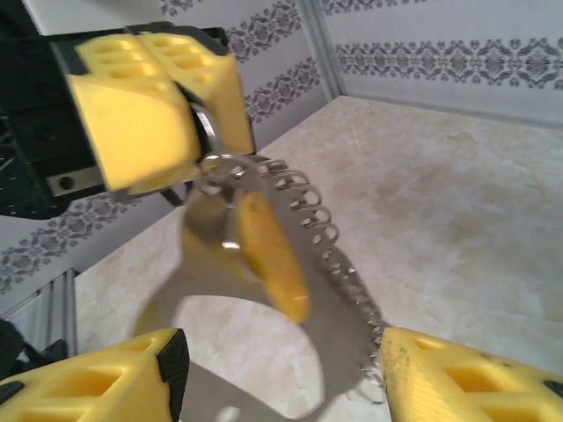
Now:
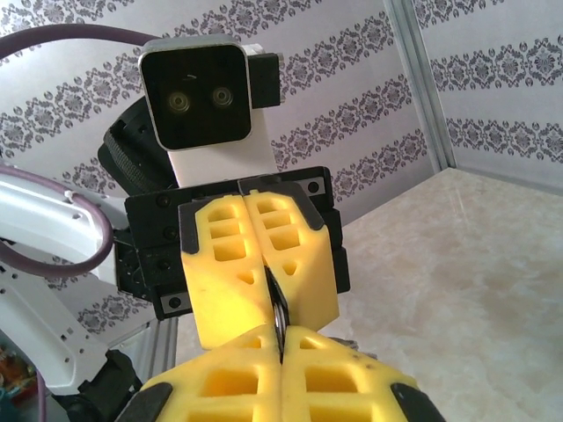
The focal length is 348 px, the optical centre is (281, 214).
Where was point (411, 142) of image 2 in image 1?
[304, 71]
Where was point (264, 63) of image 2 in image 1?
moved
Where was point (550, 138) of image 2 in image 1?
[424, 56]
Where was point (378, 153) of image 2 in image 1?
[273, 83]
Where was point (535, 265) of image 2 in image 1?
[416, 170]
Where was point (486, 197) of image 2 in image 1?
[375, 118]
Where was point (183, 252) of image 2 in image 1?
moved
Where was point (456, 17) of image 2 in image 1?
out of view
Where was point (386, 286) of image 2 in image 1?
hidden
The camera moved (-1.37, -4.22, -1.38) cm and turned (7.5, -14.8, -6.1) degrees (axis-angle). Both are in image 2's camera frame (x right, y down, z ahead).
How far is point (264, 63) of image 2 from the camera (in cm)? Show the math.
Same point in image 1: it moved, so can't triangulate
Estimated depth ~ 15.0 cm
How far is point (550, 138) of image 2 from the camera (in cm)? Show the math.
Same point in image 1: (424, 56)
Lens distortion: small
Corrected for the turn = (424, 56) rotated by (-7.5, 14.8, 6.1) degrees = (550, 110)
Disparity in y = 110 - 138 = -28 px
Pixels from centre = 110 - 214 = -104 px
Depth = (focal length * move down - pixels from centre * move ahead) / disparity = (348 * (-4.22) - (-104) * (-1.38)) / (-28) = (-1468.56 - 143.52) / (-28) = -1612.08 / (-28) = 57.6 cm
